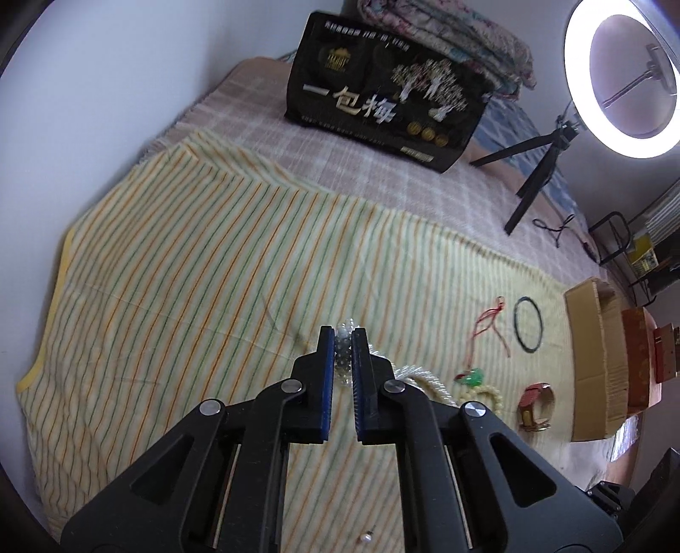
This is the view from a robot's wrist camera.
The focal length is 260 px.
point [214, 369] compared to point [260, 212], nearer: point [214, 369]
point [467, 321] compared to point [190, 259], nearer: point [190, 259]
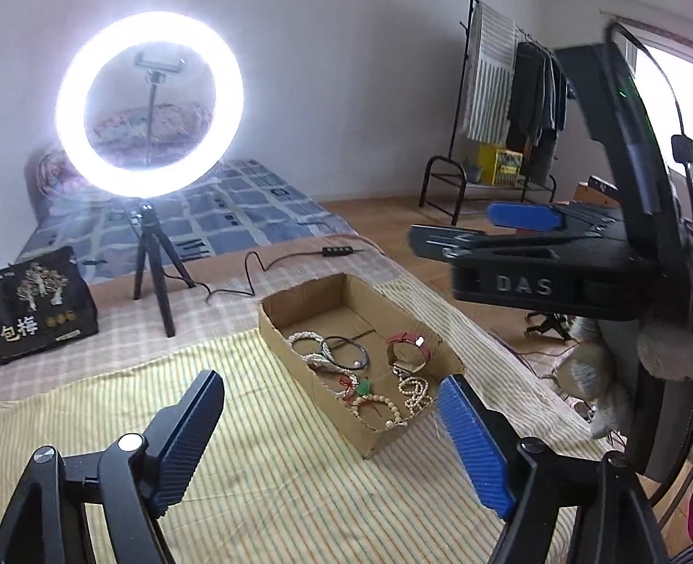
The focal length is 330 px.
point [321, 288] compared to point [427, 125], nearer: point [321, 288]
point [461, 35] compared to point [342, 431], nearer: point [342, 431]
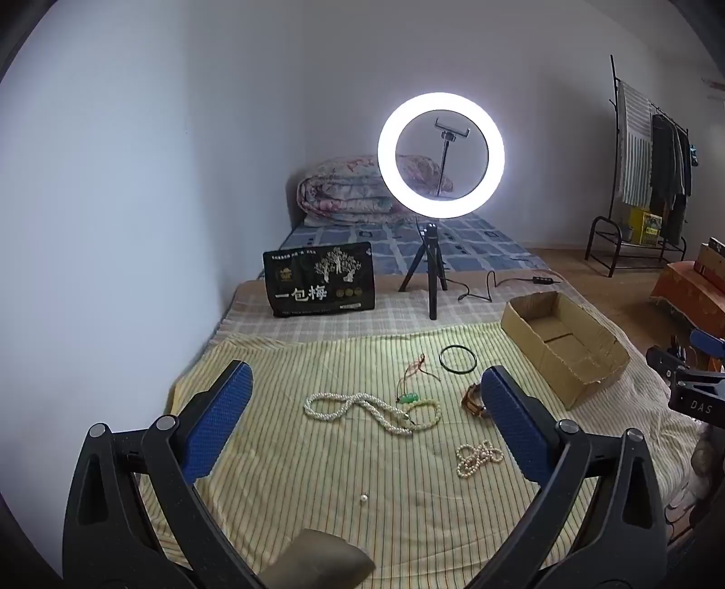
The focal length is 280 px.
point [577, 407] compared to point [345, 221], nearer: point [577, 407]
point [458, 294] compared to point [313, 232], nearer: point [458, 294]
